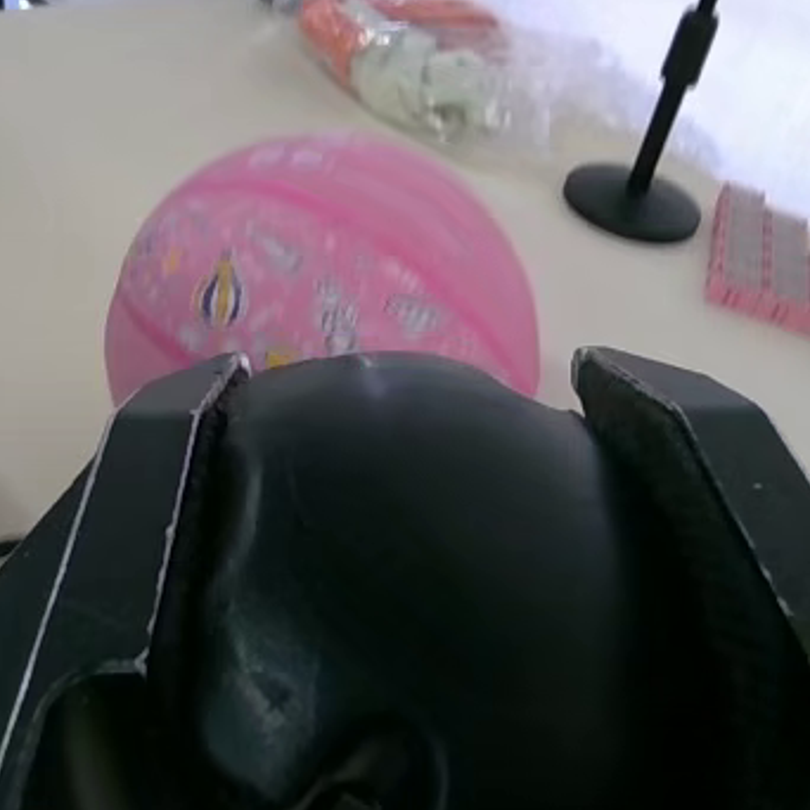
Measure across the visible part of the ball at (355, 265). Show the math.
Real size ≈ 14.9 cm
Edges: (119, 271), (519, 262)
Size in the image = sqrt((519 - 119)^2 + (271 - 262)^2) = 400 px
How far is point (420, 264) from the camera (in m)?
0.315
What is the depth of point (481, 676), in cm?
6.1
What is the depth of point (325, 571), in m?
0.065
